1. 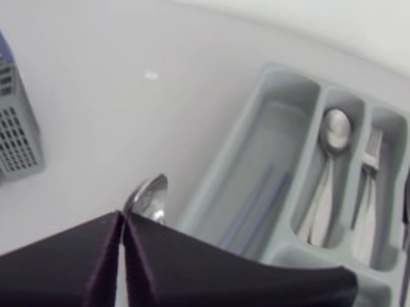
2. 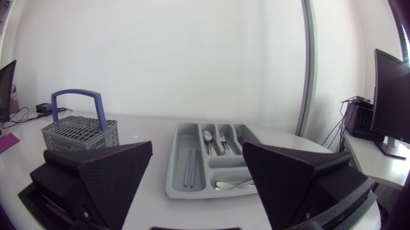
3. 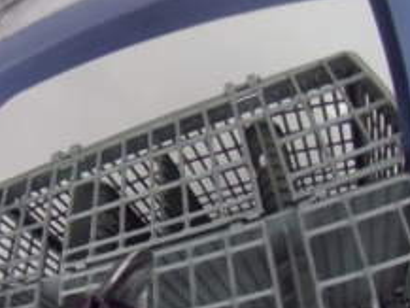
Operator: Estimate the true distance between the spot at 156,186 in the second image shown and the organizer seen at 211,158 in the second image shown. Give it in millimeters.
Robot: The actual distance between the spot at 156,186 in the second image shown and the organizer seen at 211,158 in the second image shown is close to 154 mm.
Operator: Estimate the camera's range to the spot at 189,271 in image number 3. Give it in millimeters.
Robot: From the lens, the spot at 189,271 in image number 3 is about 142 mm away.
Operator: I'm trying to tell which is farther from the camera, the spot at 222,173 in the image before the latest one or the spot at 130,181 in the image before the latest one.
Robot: Looking at the spot at 222,173 in the image before the latest one and the spot at 130,181 in the image before the latest one, the one further back is the spot at 222,173 in the image before the latest one.
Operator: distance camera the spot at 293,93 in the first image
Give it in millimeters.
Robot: The camera is separated from the spot at 293,93 in the first image by 446 mm.
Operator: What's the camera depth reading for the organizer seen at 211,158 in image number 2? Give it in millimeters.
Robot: The picture puts the organizer seen at 211,158 in image number 2 at a depth of 353 mm.
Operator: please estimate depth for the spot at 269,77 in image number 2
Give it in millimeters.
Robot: The distance between the lens and the spot at 269,77 in image number 2 is 778 mm.
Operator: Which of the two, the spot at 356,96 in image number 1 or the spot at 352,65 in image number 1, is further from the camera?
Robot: Measured from the camera, the farther of the spot at 356,96 in image number 1 and the spot at 352,65 in image number 1 is the spot at 352,65 in image number 1.
